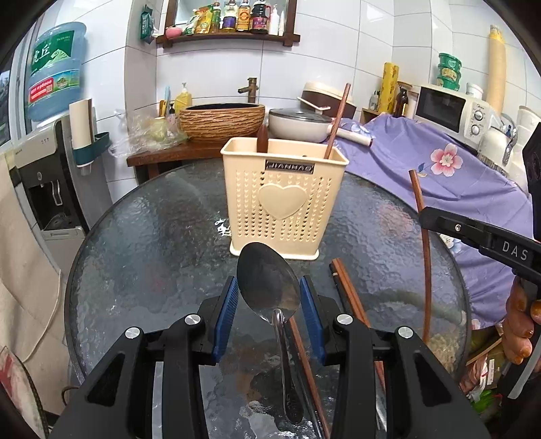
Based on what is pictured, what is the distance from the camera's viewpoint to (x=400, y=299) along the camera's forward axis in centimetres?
25.1

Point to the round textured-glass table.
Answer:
(152, 236)

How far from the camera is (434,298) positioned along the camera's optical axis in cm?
24.8

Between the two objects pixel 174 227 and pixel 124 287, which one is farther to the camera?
pixel 174 227

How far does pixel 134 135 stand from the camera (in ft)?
2.092

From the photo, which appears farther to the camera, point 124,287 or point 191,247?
point 191,247

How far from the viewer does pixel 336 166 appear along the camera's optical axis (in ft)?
0.698

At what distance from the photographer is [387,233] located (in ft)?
1.234

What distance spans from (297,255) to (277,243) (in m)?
0.038

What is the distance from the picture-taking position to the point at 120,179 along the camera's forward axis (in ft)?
2.435

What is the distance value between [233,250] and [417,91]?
1.290 m

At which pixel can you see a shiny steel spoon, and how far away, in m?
(268, 280), 0.116 m

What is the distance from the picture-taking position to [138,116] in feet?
2.086

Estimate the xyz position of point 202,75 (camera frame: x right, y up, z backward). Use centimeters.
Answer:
(-36.8, 82.5, -86.6)

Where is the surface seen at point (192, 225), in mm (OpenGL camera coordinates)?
(-138, 2, -352)

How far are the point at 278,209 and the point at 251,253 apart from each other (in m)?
0.133

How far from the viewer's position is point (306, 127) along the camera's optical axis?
0.744 meters

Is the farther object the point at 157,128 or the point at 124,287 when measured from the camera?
the point at 157,128

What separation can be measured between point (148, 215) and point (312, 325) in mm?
392
